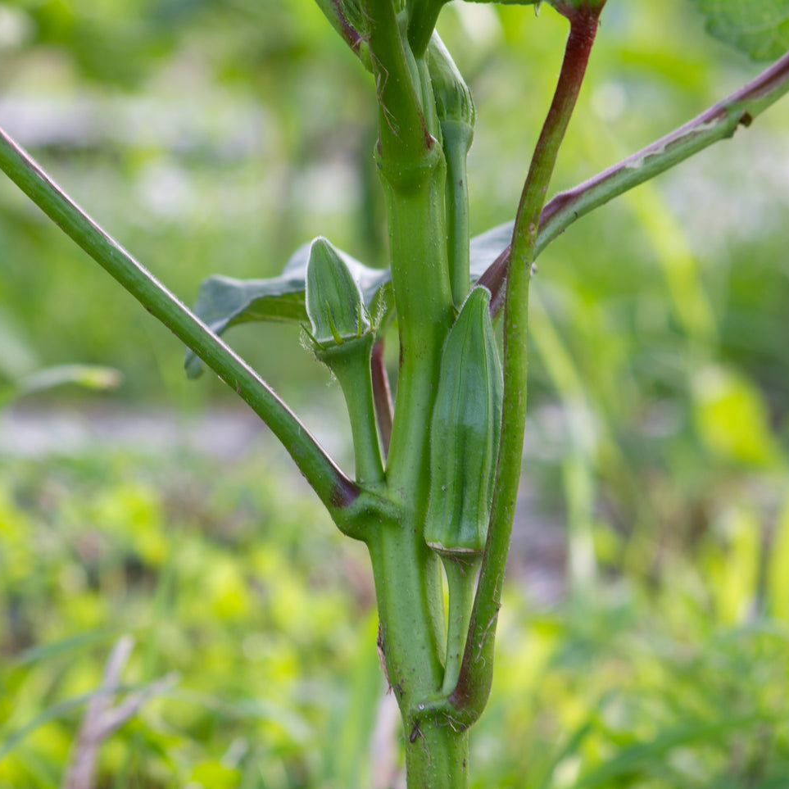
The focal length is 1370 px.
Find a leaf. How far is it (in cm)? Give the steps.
Location: (290, 290)
Endpoints: (197, 316), (508, 243)
Apparent span = sqrt((508 - 197)^2 + (316 - 243)^2) = 319 px
Actual span ≈ 9.3 cm
Distance from the camera = focal length * actual span / apparent span = 1370 * 9.3 / 319 = 39.9 cm
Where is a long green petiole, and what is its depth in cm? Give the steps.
Location: (514, 376)
Endpoints: (466, 725), (579, 15)
Apparent span = sqrt((579 - 466)^2 + (725 - 15)^2) = 719 px
Actual span ≈ 16.8 cm
Distance from the camera = focal length * actual span / apparent span = 1370 * 16.8 / 719 = 32.0 cm
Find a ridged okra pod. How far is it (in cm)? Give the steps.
Location: (463, 462)
Endpoints: (449, 690), (477, 288)
Apparent span = sqrt((477 - 449)^2 + (690 - 288)^2) = 403 px
Actual span ≈ 9.5 cm
Distance from the camera = focal length * actual span / apparent span = 1370 * 9.5 / 403 = 32.3 cm
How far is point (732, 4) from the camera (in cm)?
42.3
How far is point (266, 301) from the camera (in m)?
0.392
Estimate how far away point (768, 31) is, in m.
0.427
